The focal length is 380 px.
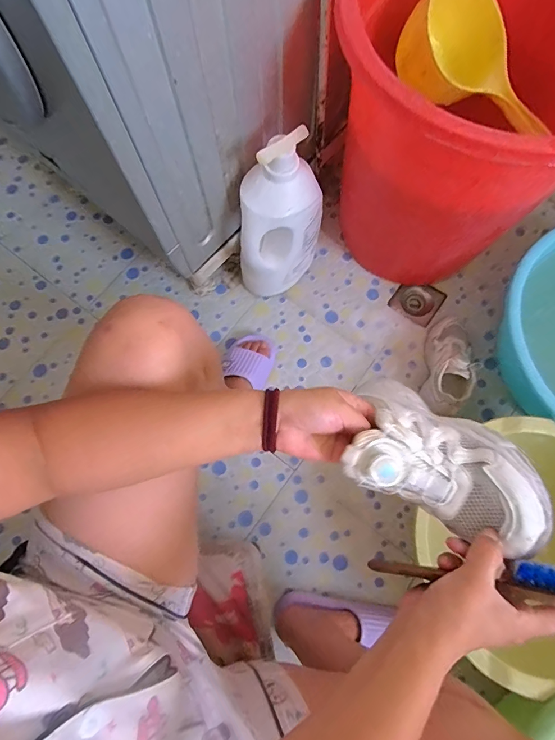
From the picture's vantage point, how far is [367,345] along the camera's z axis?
85.6cm

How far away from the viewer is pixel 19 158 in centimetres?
100.5

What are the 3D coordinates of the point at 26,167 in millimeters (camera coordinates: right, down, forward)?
(-656, -530, 1004)

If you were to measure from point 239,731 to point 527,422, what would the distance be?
0.578 meters

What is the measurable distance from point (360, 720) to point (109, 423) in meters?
0.283

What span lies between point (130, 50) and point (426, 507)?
0.554 meters

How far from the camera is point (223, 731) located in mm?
366

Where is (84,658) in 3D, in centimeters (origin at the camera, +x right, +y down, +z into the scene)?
(-13.4, 20.1, 26.8)

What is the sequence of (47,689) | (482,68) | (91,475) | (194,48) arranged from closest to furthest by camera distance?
(47,689)
(91,475)
(194,48)
(482,68)

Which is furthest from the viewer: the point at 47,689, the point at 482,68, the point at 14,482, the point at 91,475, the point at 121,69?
the point at 482,68

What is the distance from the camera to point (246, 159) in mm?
673

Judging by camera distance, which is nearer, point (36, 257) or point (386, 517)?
point (386, 517)

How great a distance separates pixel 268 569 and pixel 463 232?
709mm

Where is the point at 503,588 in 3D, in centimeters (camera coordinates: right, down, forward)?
(17.7, 17.1, 30.1)

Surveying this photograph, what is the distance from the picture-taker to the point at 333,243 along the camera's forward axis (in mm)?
927

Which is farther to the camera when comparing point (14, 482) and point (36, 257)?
point (36, 257)

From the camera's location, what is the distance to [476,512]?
0.328 metres

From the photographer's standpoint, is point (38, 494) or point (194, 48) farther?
point (194, 48)

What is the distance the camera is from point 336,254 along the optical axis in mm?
918

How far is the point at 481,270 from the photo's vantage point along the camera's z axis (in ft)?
2.924

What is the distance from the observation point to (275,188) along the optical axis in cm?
63.3

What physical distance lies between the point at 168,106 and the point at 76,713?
597mm

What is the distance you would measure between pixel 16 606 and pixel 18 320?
2.695ft
